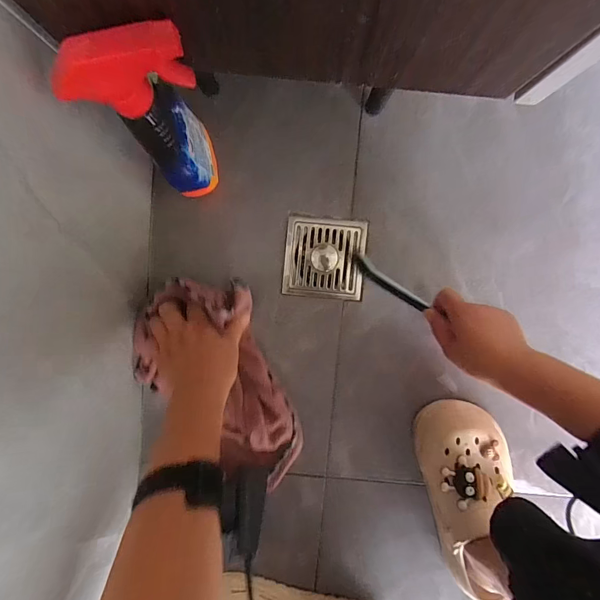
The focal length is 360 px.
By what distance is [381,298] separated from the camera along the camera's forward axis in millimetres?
439

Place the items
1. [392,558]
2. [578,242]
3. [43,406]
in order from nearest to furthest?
[43,406]
[578,242]
[392,558]

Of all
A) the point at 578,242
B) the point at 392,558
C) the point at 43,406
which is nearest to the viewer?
the point at 43,406

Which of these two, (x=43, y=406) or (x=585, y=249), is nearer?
(x=43, y=406)

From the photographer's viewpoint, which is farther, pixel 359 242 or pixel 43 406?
pixel 359 242

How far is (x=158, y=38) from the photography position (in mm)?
216

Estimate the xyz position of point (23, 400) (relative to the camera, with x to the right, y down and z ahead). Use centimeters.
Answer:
(-19.5, 7.1, 25.1)

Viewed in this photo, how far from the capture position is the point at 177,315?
0.39 m

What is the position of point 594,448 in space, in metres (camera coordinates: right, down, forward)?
(0.240, 0.121, 0.291)

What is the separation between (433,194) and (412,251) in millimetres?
73

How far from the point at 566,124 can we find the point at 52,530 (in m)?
0.68

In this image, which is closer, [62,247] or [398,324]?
[62,247]

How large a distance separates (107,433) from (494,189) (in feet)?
1.71

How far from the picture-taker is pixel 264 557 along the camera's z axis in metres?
0.49

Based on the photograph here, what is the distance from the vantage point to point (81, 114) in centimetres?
28.3

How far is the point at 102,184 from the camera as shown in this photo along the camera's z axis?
32.4cm

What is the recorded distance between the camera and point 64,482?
312mm

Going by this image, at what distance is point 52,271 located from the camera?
271mm

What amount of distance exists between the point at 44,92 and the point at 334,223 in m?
0.29

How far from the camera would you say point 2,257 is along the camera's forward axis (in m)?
0.22

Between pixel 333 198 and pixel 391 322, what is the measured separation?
168mm

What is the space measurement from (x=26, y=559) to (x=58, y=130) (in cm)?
32.4

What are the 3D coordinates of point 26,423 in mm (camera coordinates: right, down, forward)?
(-197, 89, 257)
